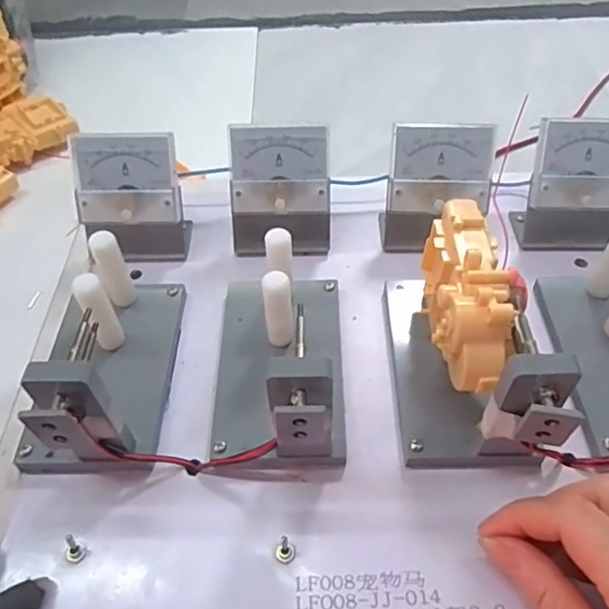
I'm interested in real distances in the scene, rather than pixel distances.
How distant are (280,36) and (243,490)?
2.028 feet

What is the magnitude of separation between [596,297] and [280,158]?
0.21 metres

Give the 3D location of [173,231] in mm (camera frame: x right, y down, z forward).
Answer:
(-87, -48, 373)

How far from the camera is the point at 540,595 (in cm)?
23.1

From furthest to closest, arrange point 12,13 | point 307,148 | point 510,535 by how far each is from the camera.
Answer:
point 12,13 > point 307,148 > point 510,535

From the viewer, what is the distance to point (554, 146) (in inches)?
13.81

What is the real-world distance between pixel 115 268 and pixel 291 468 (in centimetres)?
15.0

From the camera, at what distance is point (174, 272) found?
0.37 meters

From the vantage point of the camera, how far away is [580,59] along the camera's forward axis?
66.7 centimetres

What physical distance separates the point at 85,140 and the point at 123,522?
8.72 inches

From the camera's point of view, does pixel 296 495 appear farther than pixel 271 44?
No

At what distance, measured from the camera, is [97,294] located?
0.29 meters

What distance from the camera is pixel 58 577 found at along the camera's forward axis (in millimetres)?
256

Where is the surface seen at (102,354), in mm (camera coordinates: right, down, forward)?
(-114, 28, 320)

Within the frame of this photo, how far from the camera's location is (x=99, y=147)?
0.35 meters

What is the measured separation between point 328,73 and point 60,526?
556 millimetres

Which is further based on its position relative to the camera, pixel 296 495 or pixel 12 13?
pixel 12 13

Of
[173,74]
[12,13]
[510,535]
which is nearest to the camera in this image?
[510,535]

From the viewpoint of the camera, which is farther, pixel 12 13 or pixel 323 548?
pixel 12 13

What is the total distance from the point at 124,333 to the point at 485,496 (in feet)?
0.70

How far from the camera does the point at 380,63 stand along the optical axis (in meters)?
0.67

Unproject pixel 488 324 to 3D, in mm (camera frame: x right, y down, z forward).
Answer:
(81, 9, 250)

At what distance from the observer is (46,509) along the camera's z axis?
10.90 inches
